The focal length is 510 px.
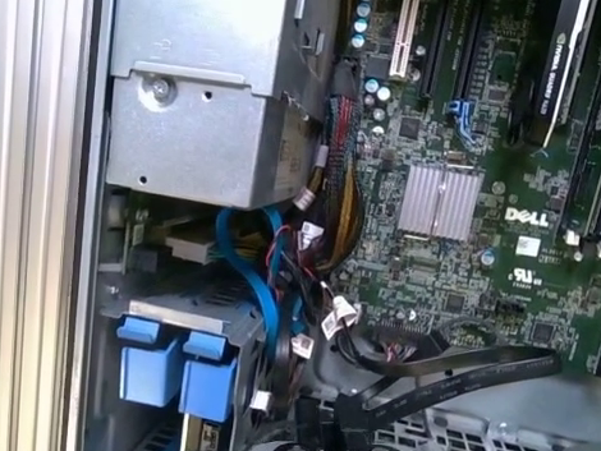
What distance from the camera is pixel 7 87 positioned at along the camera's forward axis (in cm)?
38.8

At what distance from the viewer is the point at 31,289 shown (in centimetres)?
40.1

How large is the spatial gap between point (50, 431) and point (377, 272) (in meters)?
0.313

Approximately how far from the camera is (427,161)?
324mm

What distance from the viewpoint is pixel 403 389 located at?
0.335m

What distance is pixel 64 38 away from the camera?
0.377m

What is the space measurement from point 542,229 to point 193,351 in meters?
0.229

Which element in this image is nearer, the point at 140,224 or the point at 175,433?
the point at 140,224

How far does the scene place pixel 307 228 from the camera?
0.994 ft

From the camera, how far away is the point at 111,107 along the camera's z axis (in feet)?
0.662

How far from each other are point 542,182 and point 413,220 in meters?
0.081

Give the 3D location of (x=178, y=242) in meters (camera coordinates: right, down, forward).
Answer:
(-0.065, 0.009, 0.267)

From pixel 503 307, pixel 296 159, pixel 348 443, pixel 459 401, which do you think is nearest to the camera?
pixel 348 443

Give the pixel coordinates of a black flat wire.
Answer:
(475, 368)

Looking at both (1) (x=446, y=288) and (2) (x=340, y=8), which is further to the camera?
(1) (x=446, y=288)

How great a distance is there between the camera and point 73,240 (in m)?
0.208

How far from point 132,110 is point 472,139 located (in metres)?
0.208

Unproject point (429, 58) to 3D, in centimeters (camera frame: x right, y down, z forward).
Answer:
(7.6, -9.9, 31.1)
